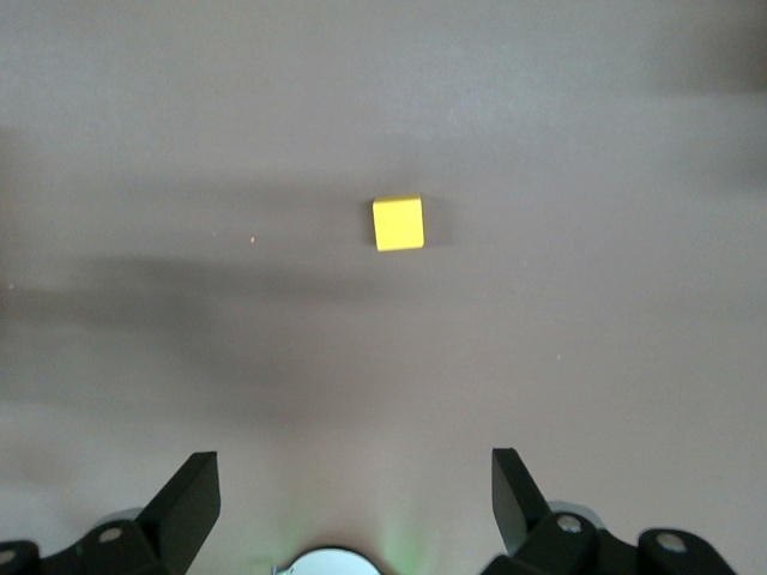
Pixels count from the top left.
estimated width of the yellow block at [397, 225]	5.0 cm
